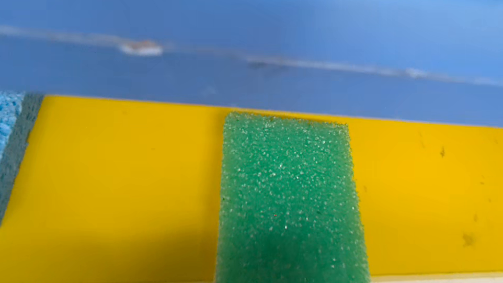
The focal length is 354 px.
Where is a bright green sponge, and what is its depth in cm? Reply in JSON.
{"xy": [289, 240], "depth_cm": 15.6}
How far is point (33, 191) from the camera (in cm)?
16.1
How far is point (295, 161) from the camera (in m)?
0.177
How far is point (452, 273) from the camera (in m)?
0.185
